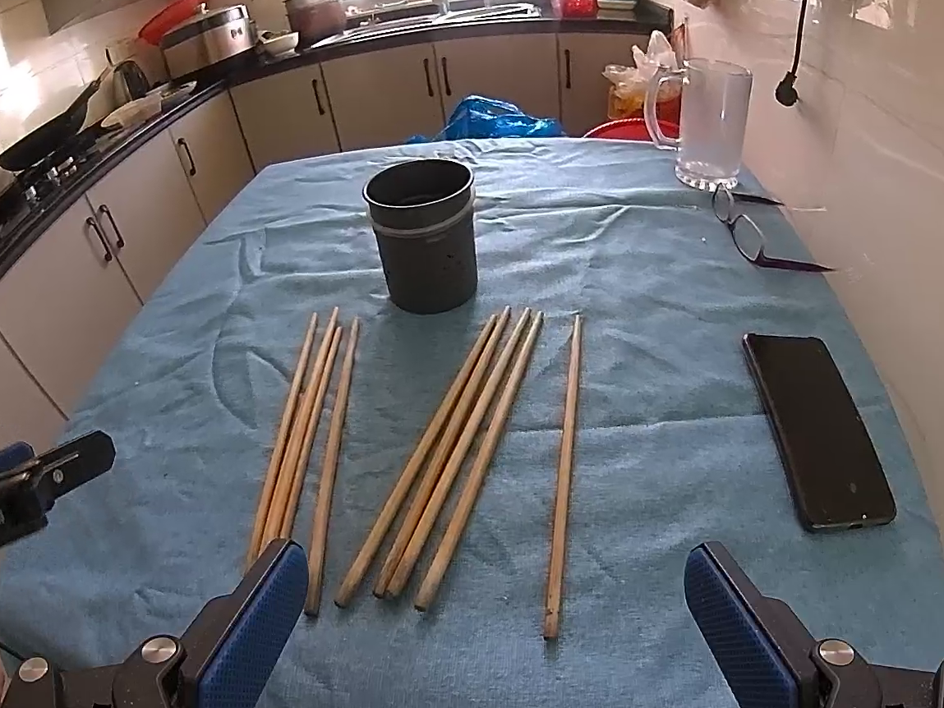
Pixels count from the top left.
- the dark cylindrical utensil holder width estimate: 0.072 m
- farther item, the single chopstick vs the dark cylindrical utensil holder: the dark cylindrical utensil holder
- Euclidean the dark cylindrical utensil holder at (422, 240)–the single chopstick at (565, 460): 0.179 m
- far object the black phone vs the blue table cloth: the blue table cloth
